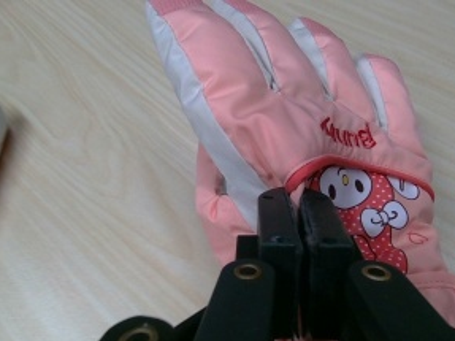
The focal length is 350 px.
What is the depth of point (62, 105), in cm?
23.9
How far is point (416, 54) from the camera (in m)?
0.225
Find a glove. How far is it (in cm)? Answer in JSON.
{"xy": [300, 111], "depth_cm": 12.4}
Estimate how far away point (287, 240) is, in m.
0.077
